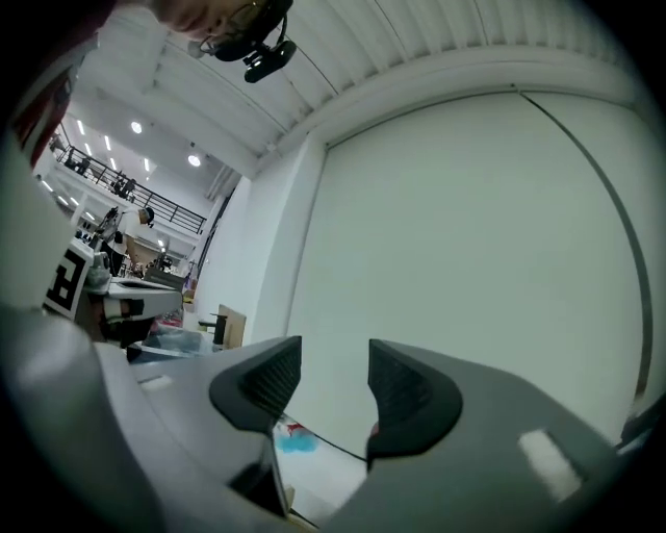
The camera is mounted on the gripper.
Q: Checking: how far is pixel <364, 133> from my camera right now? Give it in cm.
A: 106.6 centimeters
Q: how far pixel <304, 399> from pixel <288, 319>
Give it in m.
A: 0.436 meters
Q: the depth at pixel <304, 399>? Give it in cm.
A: 62.2 centimeters
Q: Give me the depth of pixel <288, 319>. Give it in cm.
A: 86.2 centimeters
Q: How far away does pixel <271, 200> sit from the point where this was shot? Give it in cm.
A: 112.9 centimeters
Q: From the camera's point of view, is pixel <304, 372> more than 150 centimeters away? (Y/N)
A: N
